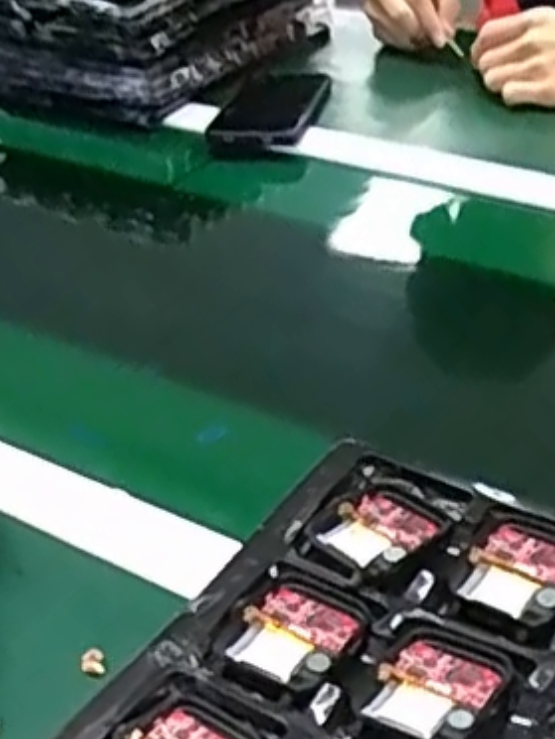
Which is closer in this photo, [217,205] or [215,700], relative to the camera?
[215,700]

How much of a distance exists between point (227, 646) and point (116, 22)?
2.421 feet

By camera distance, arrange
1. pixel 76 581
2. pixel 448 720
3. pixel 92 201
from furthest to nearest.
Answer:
pixel 92 201 > pixel 76 581 > pixel 448 720

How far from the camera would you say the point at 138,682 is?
32.5cm

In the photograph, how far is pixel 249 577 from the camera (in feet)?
1.183

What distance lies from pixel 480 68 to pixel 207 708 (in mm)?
792

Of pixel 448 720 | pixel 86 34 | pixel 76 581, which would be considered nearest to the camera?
pixel 448 720

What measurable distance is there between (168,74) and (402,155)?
0.741ft

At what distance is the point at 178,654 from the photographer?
0.334 meters

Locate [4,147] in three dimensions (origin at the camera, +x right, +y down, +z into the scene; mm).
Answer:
(-260, -209, 1118)

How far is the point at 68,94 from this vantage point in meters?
1.041

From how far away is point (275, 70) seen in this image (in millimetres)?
1074

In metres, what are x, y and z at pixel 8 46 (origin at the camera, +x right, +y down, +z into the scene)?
(-0.239, -0.287, 1.058)

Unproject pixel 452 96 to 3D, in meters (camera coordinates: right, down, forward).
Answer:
(0.160, -0.246, 1.041)

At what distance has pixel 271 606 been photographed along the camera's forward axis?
13.70 inches

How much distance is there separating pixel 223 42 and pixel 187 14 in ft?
0.215

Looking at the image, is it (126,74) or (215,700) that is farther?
(126,74)

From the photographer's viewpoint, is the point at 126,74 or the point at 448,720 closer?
the point at 448,720

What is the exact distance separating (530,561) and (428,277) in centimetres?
95.2

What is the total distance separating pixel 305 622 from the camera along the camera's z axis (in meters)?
0.343

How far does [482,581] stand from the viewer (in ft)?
1.153

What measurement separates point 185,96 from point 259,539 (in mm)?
725

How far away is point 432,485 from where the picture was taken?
39.4 centimetres
